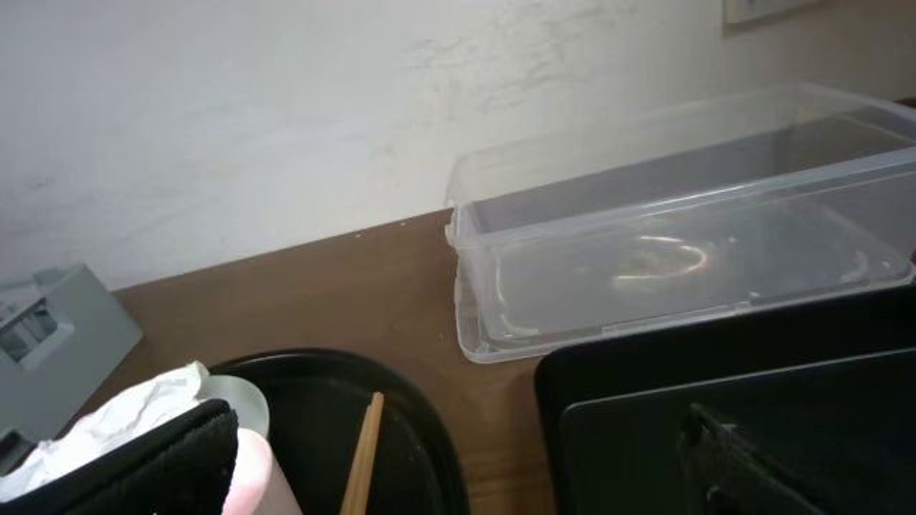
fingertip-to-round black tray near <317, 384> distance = 309 mm
